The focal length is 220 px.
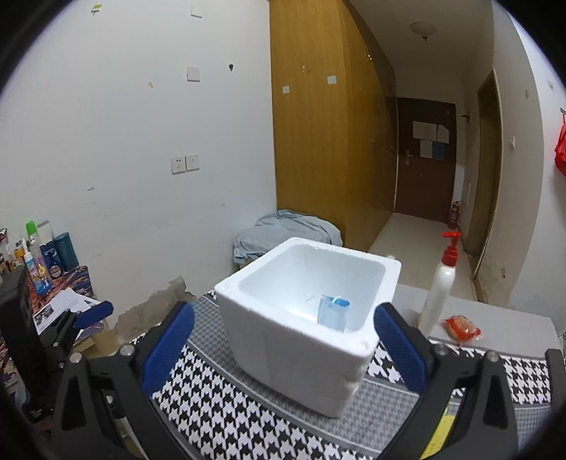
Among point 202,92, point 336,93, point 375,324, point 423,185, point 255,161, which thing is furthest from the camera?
point 423,185

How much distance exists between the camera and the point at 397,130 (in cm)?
288.2

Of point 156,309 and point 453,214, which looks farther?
point 453,214

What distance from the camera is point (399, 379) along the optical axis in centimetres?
24.8

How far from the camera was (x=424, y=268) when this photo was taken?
6.038ft

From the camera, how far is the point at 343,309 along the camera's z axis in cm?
27.1

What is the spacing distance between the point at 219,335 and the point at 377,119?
225.8 centimetres

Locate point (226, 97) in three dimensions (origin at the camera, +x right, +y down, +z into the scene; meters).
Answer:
(-0.350, -0.882, 1.090)

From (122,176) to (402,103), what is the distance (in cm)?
387.2

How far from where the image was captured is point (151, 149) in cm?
84.3

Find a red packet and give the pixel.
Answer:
[462,329]

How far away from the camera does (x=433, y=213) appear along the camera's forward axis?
3.038 meters

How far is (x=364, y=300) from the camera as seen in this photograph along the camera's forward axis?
0.295 m

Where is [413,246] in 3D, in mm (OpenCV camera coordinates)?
(1559, 71, 2264)

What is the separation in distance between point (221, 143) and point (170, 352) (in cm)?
130.6

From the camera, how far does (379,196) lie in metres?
2.278

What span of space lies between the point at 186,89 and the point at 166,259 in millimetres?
942

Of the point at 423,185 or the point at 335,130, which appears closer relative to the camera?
the point at 335,130
